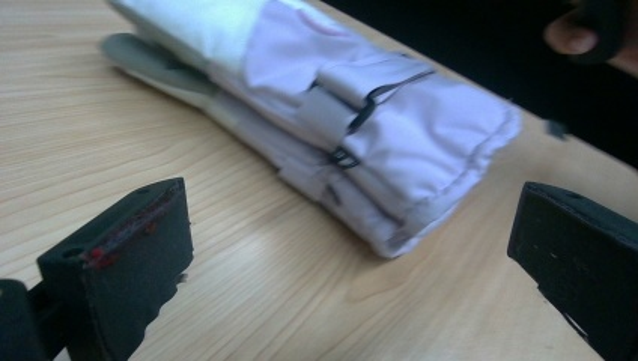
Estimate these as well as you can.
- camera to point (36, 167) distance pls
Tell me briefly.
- Around 6 inches.
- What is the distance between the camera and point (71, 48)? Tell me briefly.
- Point (71, 48) sits about 9 inches away.
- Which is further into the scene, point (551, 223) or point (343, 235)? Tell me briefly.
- Point (343, 235).
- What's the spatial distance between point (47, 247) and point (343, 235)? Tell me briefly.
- Estimated: 5 inches.
